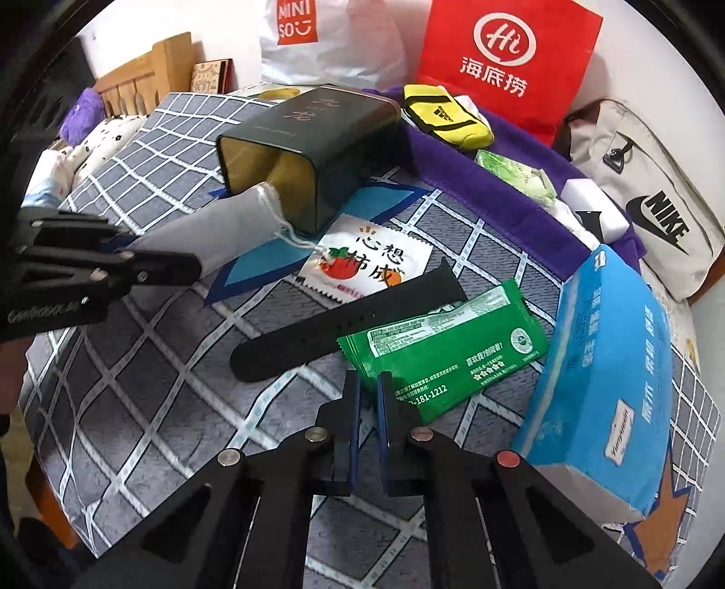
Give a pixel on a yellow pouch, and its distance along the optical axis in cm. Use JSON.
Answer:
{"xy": [449, 113], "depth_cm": 23.9}

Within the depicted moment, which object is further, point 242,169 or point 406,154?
point 406,154

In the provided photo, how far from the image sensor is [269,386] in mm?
119

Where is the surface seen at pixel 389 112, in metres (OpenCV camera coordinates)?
(0.015, -0.145, 0.170)

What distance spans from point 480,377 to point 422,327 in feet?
0.14

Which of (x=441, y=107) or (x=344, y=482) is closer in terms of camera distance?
(x=344, y=482)

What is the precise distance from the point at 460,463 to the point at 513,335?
0.11 m

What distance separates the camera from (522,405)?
133mm

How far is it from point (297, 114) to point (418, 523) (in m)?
0.23

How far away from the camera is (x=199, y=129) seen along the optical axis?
0.765 ft

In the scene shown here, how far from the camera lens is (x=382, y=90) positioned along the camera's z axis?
0.33 m

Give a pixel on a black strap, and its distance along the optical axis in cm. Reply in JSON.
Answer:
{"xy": [345, 317], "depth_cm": 14.1}

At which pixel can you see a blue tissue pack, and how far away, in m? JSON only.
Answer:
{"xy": [603, 372], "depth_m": 0.087}

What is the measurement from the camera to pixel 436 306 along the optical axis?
0.15 metres

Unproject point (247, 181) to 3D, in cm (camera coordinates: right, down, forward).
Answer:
(-7.7, -8.1, 15.3)

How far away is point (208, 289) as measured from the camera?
5.50 inches

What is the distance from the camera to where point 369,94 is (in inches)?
6.93

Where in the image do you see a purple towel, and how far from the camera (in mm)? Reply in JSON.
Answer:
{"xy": [461, 175], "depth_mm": 190}

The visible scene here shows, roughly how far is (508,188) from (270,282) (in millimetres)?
177

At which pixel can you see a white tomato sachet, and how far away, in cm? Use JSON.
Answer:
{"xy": [367, 263], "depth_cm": 16.0}

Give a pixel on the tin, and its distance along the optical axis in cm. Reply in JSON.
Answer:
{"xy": [317, 132], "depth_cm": 13.1}

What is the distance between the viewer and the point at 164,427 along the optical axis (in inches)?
3.93
